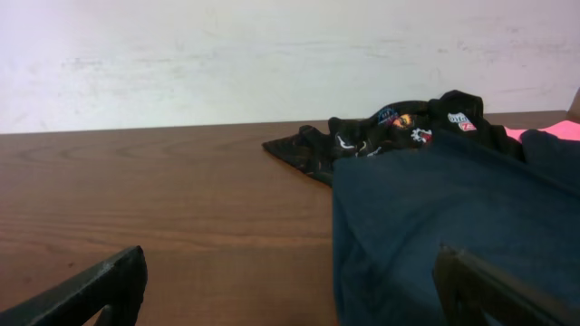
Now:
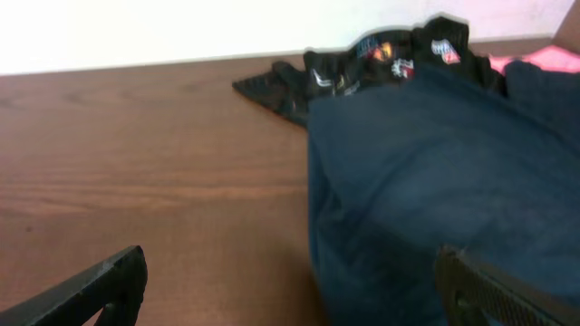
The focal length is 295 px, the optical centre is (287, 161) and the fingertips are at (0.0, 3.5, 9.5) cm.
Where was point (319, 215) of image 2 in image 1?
[344, 266]
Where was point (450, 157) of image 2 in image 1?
[472, 214]
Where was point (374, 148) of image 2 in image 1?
[396, 203]
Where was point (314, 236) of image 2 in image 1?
[339, 286]
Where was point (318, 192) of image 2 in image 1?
[342, 244]
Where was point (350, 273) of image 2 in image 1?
[375, 321]
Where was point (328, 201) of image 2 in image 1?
[352, 252]
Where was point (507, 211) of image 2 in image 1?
[536, 269]
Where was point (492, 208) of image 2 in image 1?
[519, 265]
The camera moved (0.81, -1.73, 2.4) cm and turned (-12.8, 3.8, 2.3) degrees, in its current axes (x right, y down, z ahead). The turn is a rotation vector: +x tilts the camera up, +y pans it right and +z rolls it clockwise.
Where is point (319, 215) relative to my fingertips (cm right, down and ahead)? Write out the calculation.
In image 1: (344, 266)
Lens distortion: small
Without the rotation = (344, 266) rotated by (12.8, -3.8, -2.3) degrees = (324, 194)
Disparity in y = 194 - 215 = -21 px
Pixels from centre = 194 - 161 = 33 px
Depth = (focal length · move down - pixels from centre · move ahead) / disparity = (295 · (-1.73) - 33 · 2.4) / (-21) = (-510.35 - 79.2) / (-21) = -589.55 / (-21) = 28.1 cm
Right of the camera = (x - centre x) · depth / focal length = (319 - 287) · 28.1 / 295 = 3.0 cm
Down from the camera = (y - centre y) · depth / focal length = (215 - 161) · 28.1 / 295 = 5.1 cm
From the fingertips = (right, down, depth) - fingertips = (3.0, 5.1, 28.1) - (0.0, 3.5, 9.5) = (3.0, 1.6, 18.6) cm
Would closing now pinch that exact spot? no
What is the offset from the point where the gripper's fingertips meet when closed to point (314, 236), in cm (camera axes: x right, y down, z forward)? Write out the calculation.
In image 1: (339, 286)
Lens distortion: small
Without the rotation = (339, 286) rotated by (12.8, -3.8, -2.3) degrees = (320, 211)
Disparity in y = 211 - 236 = -25 px
Pixels from centre = 211 - 161 = 50 px
Depth = (focal length · move down - pixels from centre · move ahead) / disparity = (295 · (-1.73) - 50 · 2.4) / (-25) = (-510.35 - 120) / (-25) = -630.35 / (-25) = 25.2 cm
Right of the camera = (x - centre x) · depth / focal length = (314 - 287) · 25.2 / 295 = 2.3 cm
Down from the camera = (y - centre y) · depth / focal length = (236 - 161) · 25.2 / 295 = 6.4 cm
From the fingertips = (right, down, depth) - fingertips = (2.3, 6.4, 25.2) - (0.0, 3.5, 9.5) = (2.3, 2.9, 15.7) cm
Would closing now pinch that exact spot? no
